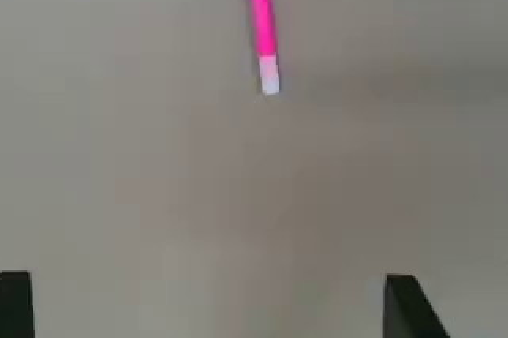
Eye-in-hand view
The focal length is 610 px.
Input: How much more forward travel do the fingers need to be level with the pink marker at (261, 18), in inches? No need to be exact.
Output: 16 inches
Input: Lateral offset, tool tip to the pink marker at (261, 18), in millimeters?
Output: right: 16 millimeters
